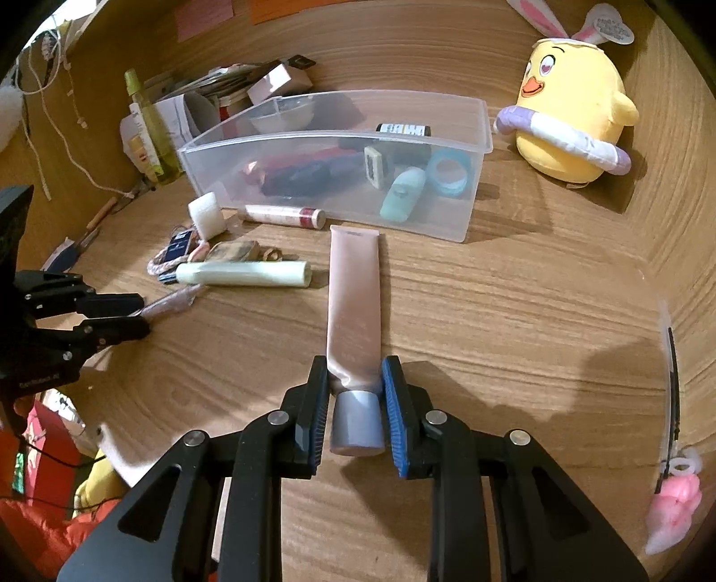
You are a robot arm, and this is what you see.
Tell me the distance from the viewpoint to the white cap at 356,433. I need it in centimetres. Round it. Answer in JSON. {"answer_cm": 9}
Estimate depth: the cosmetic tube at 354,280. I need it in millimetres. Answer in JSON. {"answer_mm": 151}
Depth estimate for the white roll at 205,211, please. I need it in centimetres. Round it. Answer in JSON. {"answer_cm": 20}
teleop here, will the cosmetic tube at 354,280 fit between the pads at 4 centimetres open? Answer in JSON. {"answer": true}
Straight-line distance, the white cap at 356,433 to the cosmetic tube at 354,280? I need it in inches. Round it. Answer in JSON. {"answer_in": 3}
